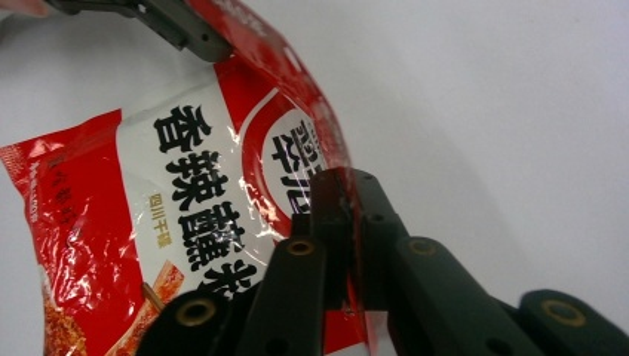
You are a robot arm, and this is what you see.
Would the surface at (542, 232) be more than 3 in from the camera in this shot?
yes
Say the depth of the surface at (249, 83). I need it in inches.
6.5 in, roughly.
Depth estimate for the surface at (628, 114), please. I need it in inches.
It's roughly 5.2 in from the lens.
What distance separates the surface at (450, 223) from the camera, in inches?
The surface at (450, 223) sits about 5.3 in away.
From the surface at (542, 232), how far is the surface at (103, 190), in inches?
Looks like 7.7 in.
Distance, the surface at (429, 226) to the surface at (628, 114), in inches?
Around 3.6 in.
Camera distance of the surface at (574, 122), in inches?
That's 5.3 in.
